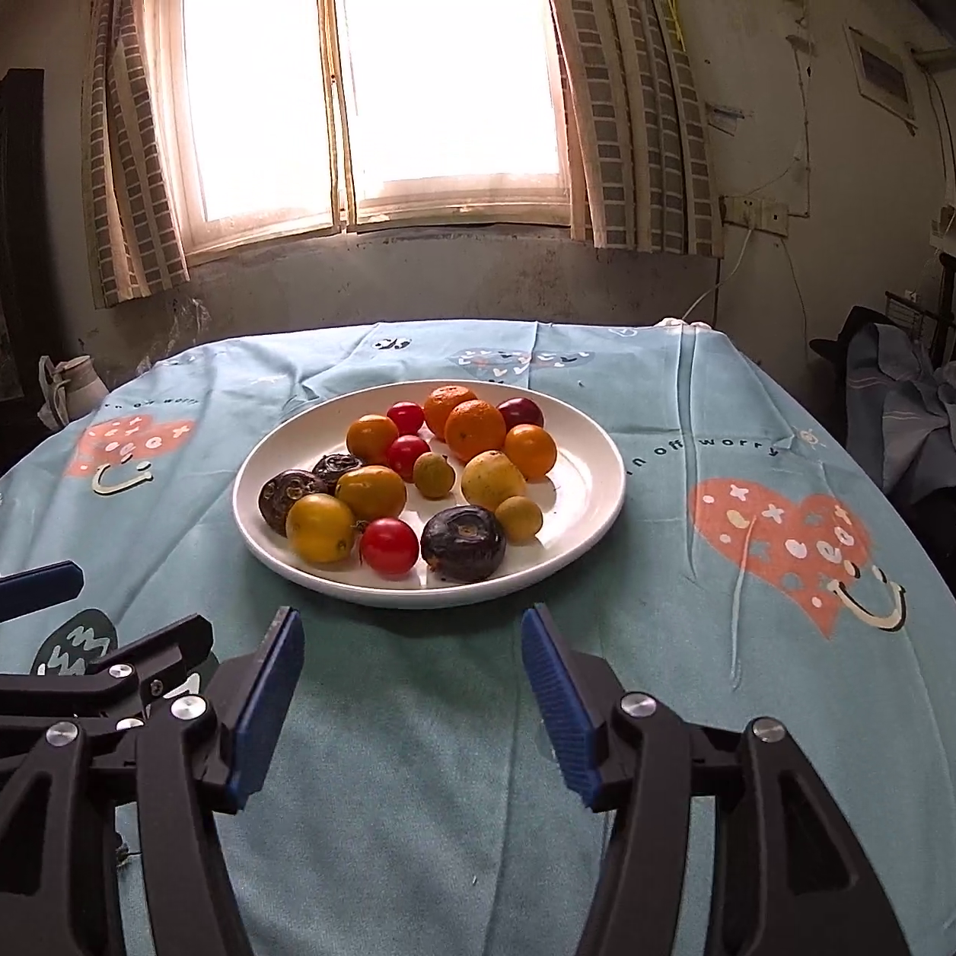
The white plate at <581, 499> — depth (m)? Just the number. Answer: 0.284
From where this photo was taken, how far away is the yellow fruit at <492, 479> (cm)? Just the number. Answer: 27.1
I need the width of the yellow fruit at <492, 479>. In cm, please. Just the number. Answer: 3.5
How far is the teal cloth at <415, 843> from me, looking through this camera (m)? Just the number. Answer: 0.138
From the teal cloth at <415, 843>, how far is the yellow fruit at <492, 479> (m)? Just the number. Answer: 0.197
